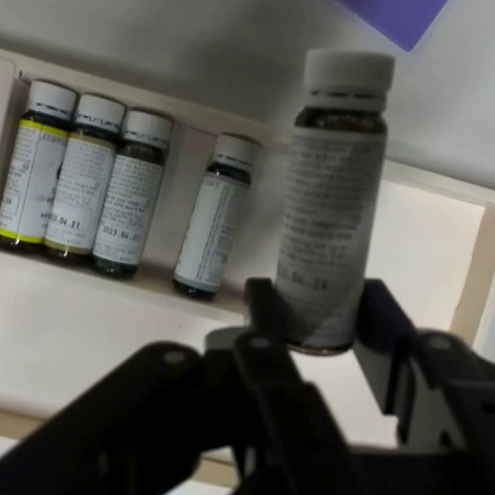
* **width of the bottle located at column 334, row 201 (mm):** 25
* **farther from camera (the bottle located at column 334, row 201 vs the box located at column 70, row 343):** box
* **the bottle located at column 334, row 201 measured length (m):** 0.080
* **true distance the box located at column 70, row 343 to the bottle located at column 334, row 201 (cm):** 19.3
